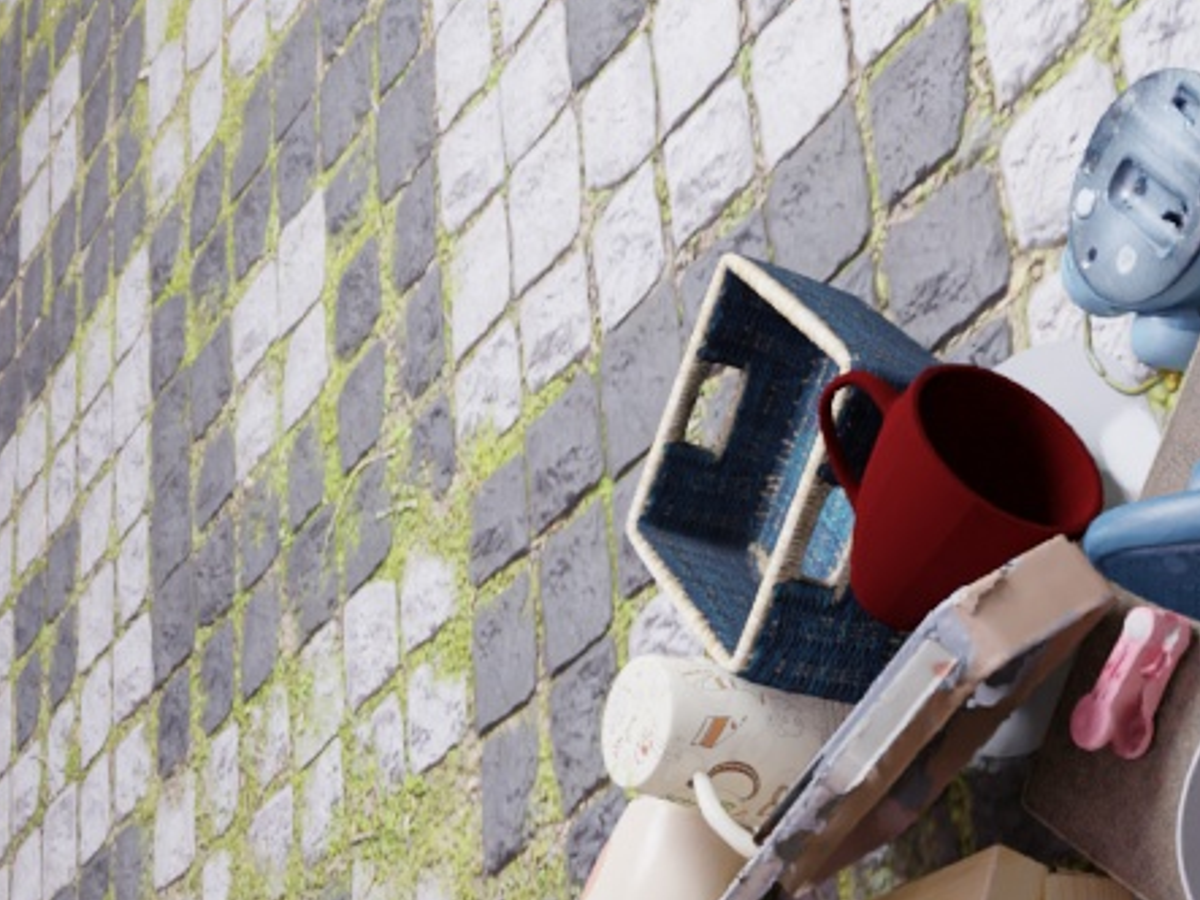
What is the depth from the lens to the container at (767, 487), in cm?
108.1
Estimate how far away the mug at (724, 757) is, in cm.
108.5
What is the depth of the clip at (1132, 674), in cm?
88.4
